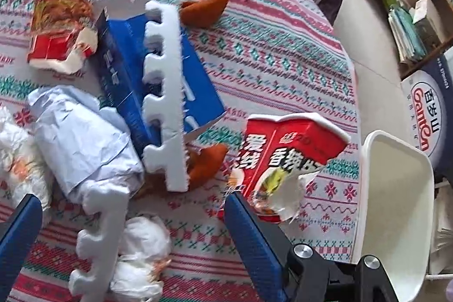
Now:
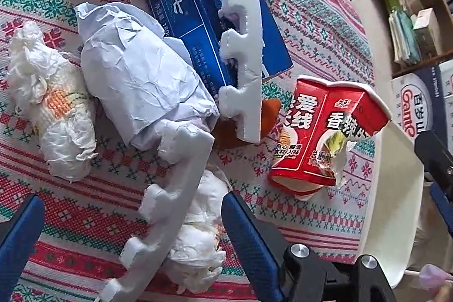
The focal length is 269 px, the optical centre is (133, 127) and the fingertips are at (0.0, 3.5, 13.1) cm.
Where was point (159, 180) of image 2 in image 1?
[95, 226]
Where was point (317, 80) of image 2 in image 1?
[267, 117]
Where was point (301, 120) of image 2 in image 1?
[249, 160]
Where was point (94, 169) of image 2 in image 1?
[57, 218]
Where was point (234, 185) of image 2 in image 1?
[185, 227]
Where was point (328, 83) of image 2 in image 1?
[280, 117]
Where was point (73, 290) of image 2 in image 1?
out of view
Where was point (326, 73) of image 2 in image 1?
[289, 104]
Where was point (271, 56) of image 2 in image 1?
[201, 108]
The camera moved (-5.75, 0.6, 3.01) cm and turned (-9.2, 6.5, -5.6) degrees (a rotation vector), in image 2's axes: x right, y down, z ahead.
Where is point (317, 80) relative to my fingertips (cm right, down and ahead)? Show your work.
Match in image 1: (267, 117)
Lens distortion: too large to triangulate
Estimated depth ≈ 16.7 cm
Right of the camera ≈ 14.0 cm
Down from the camera ≈ -3.6 cm
From the fingertips = (right, down, depth) - fingertips = (14.0, -3.6, 16.7) - (0.0, 3.5, 13.1) = (14.0, -7.1, 3.6) cm
If I closed now, would that point be between the fingertips? no
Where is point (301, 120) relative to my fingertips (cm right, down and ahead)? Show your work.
Match in image 1: (249, 160)
Lens distortion: too large to triangulate
Estimated depth ≈ 16.5 cm
Right of the camera ≈ 12.0 cm
Down from the camera ≈ -0.5 cm
From the fingertips = (right, down, depth) - fingertips = (12.0, -0.5, 16.5) - (0.0, 3.5, 13.1) = (12.0, -4.0, 3.4) cm
If I closed now, would that point be between the fingertips? no
